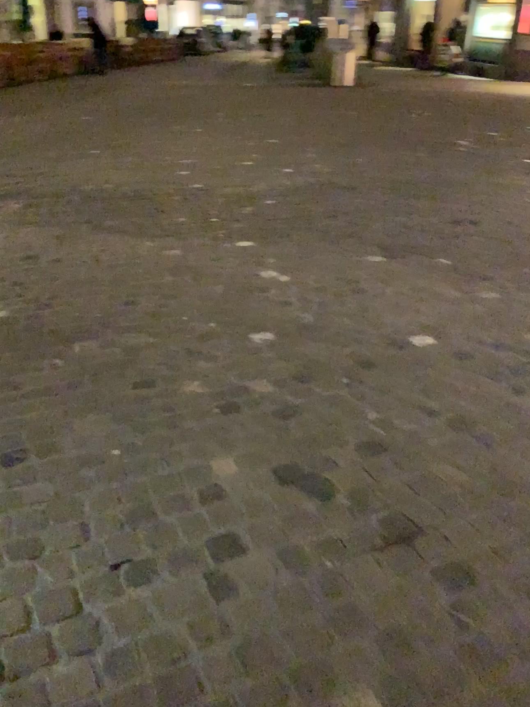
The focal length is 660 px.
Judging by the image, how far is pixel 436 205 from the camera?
479cm

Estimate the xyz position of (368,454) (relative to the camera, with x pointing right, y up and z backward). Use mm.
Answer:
(332, -326, -2102)

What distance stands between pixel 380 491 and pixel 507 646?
1.88ft

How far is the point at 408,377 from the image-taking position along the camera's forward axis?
255 centimetres

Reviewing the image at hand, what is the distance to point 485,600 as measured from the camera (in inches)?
62.0

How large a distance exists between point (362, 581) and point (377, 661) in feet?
0.75

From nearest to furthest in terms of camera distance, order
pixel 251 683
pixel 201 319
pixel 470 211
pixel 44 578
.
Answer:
pixel 251 683, pixel 44 578, pixel 201 319, pixel 470 211

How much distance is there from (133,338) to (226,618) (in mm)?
1594

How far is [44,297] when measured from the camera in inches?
130

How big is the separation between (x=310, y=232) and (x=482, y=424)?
2.27 meters

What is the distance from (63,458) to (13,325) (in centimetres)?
115

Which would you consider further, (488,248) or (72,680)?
(488,248)

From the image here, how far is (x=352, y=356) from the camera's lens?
2709 mm

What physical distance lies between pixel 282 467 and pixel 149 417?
1.76ft

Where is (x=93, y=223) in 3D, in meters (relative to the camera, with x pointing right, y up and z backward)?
(-1.16, 0.88, -4.45)

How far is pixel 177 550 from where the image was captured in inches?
67.3

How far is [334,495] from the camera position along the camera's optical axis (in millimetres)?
1923

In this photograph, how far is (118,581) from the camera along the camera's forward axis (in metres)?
1.61

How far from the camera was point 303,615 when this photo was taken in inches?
60.1

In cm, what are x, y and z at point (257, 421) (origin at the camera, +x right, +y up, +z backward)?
(-3, -23, -227)

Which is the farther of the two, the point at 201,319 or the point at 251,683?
the point at 201,319

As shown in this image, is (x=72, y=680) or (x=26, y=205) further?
(x=26, y=205)

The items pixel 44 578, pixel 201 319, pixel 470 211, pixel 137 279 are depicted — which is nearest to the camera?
pixel 44 578
